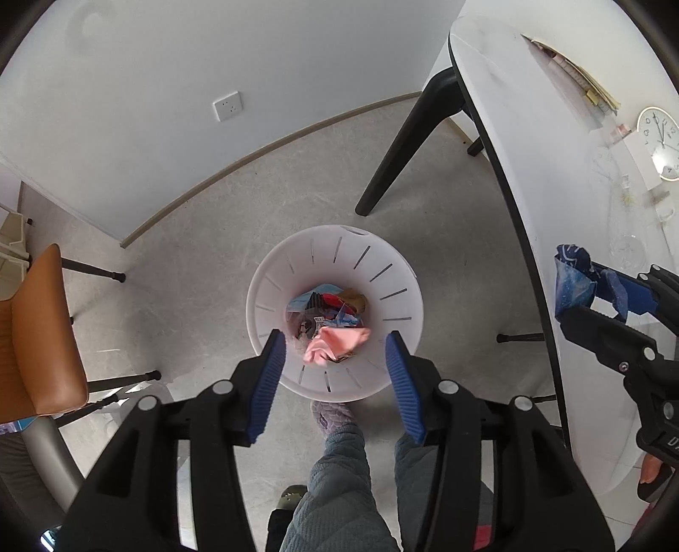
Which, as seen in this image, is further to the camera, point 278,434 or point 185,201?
point 185,201

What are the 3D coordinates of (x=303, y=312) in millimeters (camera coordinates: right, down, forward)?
(-62, 73, 518)

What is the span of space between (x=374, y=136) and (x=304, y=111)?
13.52 inches

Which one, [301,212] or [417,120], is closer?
[417,120]

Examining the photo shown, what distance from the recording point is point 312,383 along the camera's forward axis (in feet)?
1.19

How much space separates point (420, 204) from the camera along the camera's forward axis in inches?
38.48

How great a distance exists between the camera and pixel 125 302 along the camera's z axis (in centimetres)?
77.3

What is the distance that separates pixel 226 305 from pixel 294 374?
0.56 m

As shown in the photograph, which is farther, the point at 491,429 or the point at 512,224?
the point at 512,224

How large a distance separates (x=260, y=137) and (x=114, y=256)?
0.78 m

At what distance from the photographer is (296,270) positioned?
0.44 metres

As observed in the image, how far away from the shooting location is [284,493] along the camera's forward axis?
2.245ft

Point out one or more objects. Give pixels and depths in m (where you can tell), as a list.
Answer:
- pink wrapper (334,344)
- white bench (530,141): 0.182 m
- orange chair (38,334)
- black bench leg (402,141): 0.518 m
- white bin (395,258): 0.382 m

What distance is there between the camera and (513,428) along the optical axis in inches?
2.18

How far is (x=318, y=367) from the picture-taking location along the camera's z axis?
17.56 inches

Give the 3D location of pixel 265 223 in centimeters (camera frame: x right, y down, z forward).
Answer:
(-24.8, -18.9, 89.9)

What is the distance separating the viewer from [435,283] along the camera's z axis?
914 mm

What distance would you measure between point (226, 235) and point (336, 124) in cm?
67.8
